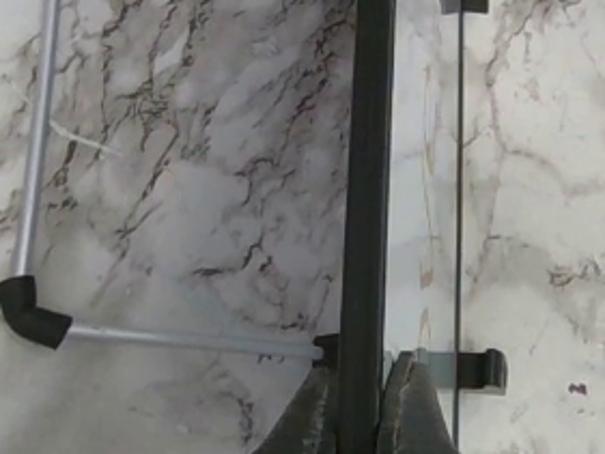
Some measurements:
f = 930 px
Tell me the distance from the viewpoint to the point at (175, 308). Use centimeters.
Around 30.9cm
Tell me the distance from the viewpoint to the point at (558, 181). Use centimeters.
Around 39.8cm
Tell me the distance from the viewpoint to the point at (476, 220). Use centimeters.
Around 37.3cm
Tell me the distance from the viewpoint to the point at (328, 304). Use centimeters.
Around 33.3cm
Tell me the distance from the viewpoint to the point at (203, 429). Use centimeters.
Around 30.2cm
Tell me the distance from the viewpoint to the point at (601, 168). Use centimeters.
Around 41.1cm
